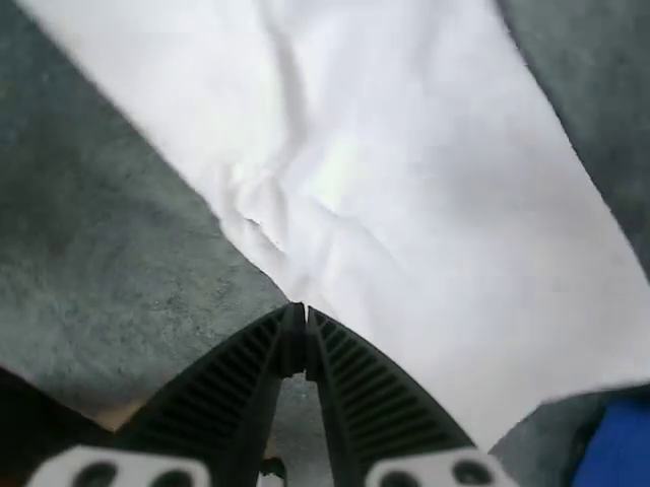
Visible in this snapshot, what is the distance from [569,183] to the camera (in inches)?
8.23

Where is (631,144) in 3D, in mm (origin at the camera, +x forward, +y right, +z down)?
(202, 131, -44)

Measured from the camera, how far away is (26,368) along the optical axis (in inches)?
9.84

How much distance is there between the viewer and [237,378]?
0.10m

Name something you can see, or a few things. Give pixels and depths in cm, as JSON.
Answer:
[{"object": "white shirt", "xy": [427, 203], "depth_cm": 21.3}]

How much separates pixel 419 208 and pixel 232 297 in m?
0.10

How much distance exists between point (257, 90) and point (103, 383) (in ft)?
0.60

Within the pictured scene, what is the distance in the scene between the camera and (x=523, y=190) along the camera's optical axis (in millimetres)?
210

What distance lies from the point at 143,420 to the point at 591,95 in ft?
0.67

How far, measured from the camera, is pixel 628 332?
0.24m

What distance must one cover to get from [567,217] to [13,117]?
25.2 cm

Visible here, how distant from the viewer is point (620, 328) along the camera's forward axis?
0.24 metres

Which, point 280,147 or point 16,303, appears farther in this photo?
point 16,303

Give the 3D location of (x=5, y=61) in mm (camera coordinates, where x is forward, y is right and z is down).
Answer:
(188, -136, -76)

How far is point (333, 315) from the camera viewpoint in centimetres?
23.6

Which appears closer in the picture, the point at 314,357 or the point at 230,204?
the point at 314,357

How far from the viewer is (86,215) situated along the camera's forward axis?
0.706 ft

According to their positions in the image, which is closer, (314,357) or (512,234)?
(314,357)
